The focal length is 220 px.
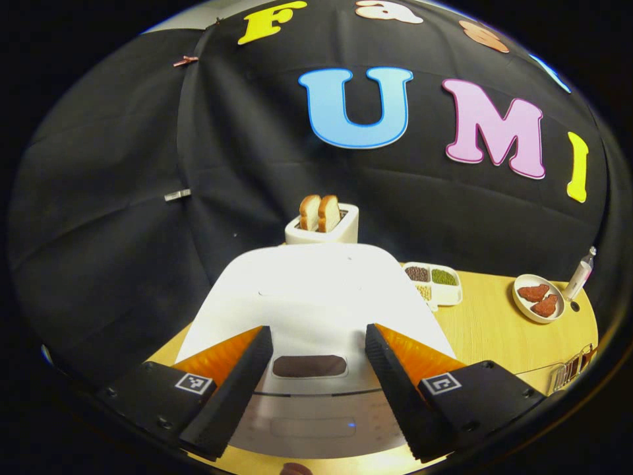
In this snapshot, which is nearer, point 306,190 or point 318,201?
point 318,201

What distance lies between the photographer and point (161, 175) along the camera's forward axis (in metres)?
0.600

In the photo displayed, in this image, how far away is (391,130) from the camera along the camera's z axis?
18.58 inches

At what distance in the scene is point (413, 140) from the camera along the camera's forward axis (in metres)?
0.467

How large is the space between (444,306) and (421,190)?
35.2 centimetres

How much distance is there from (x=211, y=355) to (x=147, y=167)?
79.6 centimetres

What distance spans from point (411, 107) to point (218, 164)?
67.0 cm

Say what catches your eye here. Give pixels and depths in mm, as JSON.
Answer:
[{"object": "toaster", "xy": [345, 231], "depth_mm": 429}, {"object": "white rice cooker", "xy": [315, 290], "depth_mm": 217}]

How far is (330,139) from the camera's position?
0.539 meters

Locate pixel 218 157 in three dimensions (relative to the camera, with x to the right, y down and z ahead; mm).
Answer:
(-357, -334, 662)

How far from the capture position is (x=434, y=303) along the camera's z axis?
37.9 centimetres

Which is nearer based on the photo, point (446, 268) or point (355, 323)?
point (355, 323)

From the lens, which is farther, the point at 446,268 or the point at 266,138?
the point at 266,138

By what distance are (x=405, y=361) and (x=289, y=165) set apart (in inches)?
25.31

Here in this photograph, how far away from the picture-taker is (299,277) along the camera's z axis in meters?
0.239

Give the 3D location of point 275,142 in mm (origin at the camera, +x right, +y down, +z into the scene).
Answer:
(-127, -342, 595)

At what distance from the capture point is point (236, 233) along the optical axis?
31.66 inches

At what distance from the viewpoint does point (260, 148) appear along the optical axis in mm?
617
